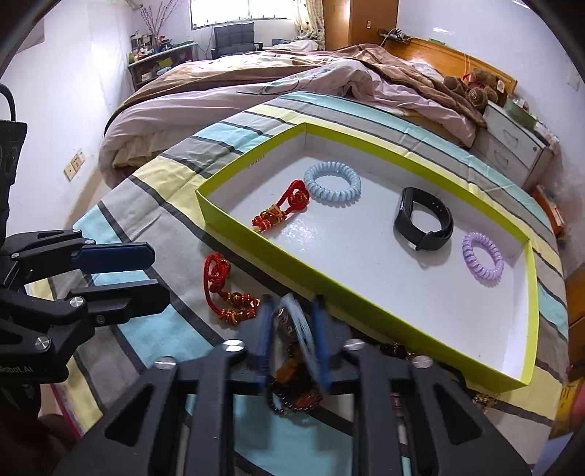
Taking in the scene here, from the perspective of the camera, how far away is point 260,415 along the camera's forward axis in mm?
97

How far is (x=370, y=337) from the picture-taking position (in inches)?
4.81

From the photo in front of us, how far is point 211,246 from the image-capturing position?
163mm

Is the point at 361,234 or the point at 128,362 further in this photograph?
the point at 361,234

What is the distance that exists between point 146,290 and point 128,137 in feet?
2.248

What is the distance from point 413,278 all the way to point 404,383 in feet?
0.323

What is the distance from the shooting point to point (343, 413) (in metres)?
0.097

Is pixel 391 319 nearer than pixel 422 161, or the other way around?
pixel 391 319

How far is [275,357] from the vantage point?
0.117 metres

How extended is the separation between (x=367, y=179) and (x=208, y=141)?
19.8 cm

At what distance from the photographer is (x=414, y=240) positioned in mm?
153

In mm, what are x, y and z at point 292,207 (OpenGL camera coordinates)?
(2, 31, -178)

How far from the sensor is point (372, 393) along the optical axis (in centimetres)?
5.4

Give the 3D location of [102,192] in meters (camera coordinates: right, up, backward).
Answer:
(-0.649, 0.185, -0.558)

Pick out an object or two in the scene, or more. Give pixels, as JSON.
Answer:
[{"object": "pale-blue bracelet", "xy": [298, 322]}, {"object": "green-rimmed tray", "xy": [366, 297]}]

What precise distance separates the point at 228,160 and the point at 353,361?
0.225 metres

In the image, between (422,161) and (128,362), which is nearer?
(128,362)

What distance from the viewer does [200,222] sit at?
0.177 meters
